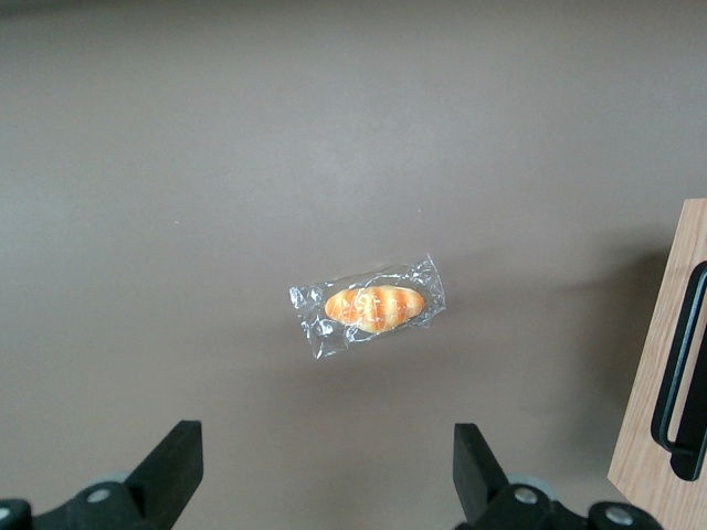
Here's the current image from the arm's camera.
[request] how far away is the black bar handle from the camera in this shot
a. 594 millimeters
b. 360 millimeters
[reply] b. 360 millimeters
[request] Does the robot need to move its hand up or down, as its camera sees things, to point at the black bar handle?
a. up
b. down
[reply] b. down
[request] How should I move, left or right, to get my gripper in line with the black bar handle?
a. left
b. right
[reply] b. right
